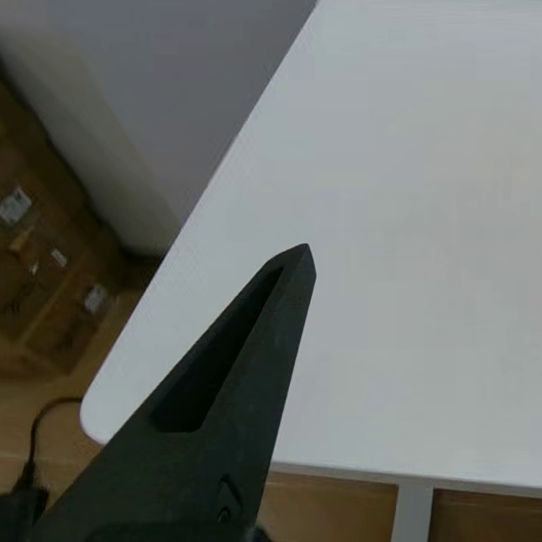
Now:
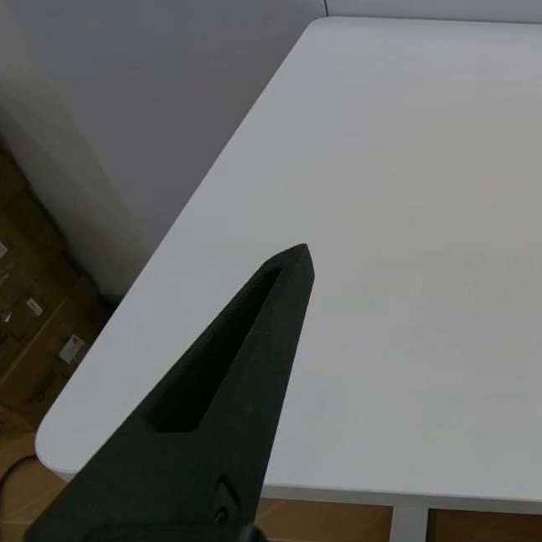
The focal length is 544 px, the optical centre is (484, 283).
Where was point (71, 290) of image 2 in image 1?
[93, 242]
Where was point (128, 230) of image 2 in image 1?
[148, 185]
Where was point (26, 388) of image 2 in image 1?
[54, 335]
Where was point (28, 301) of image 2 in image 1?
[53, 252]
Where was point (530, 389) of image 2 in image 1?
[539, 380]
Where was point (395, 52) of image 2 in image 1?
[415, 21]
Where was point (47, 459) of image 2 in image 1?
[86, 425]
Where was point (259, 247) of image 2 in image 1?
[281, 228]
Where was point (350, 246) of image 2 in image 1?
[369, 230]
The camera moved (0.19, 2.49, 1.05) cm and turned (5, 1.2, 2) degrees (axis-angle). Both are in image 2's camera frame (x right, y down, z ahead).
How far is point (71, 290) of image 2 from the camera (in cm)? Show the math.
Match in image 1: (93, 242)
Lens distortion: too large to triangulate
Estimated depth: about 112.5 cm
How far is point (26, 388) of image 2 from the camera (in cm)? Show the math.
Match in image 1: (54, 335)
Lens distortion: too large to triangulate
Estimated depth: about 105.7 cm
